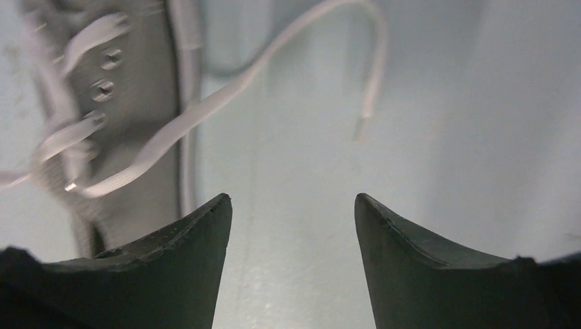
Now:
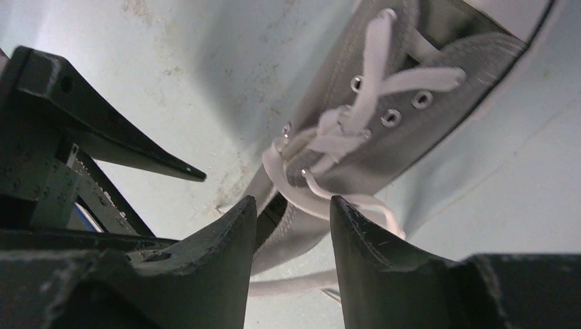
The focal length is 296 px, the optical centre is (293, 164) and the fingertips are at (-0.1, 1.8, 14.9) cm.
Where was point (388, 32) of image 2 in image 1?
[34, 30]
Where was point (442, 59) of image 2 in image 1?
[88, 17]
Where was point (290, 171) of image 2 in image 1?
[53, 190]
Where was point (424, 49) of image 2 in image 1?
[75, 18]
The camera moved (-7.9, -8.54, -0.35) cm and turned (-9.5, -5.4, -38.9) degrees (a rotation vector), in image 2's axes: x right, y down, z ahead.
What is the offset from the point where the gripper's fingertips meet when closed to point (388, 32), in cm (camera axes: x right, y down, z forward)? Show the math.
In image 1: (34, 30)
Lens distortion: small
Without the rotation = (34, 30) rotated by (9.5, 5.4, 38.9) degrees = (211, -162)
Shift in y = -162 - 32 = -194 px
Pixels from centre = -162 - 164 = -326 px
Depth = (focal length · move down - pixels from centre · move ahead) / shift = (296 · (-8.54) - (-326) · (-0.35)) / (-194) = (-2527.84 - 114.1) / (-194) = -2641.94 / (-194) = 13.6 cm
Right of the camera = (x - centre x) · depth / focal length = (388 - 293) · 13.6 / 296 = 4.4 cm
Down from the camera = (y - centre y) · depth / focal length = (32 - 164) · 13.6 / 296 = -6.1 cm
From the fingertips = (right, down, depth) - fingertips = (4.4, -6.1, 13.6) - (-0.1, 1.8, 14.9) = (4.5, -7.9, -1.3) cm
Between the fingers? no
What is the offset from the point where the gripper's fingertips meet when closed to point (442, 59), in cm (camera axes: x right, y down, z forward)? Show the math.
In image 1: (88, 17)
Lens distortion: small
Without the rotation = (88, 17) rotated by (9.5, 5.4, 38.9) degrees = (264, -140)
Shift in y = -140 - 59 = -199 px
Pixels from centre = -140 - 164 = -304 px
Depth = (focal length · move down - pixels from centre · move ahead) / shift = (296 · (-8.54) - (-304) · (-0.35)) / (-199) = (-2527.84 - 106.4) / (-199) = -2634.24 / (-199) = 13.2 cm
Right of the camera = (x - centre x) · depth / focal length = (442 - 293) · 13.2 / 296 = 6.6 cm
Down from the camera = (y - centre y) · depth / focal length = (59 - 164) · 13.2 / 296 = -4.7 cm
From the fingertips = (right, down, depth) - fingertips = (6.6, -4.7, 13.2) - (-0.1, 1.8, 14.9) = (6.7, -6.5, -1.7) cm
Between the fingers? no
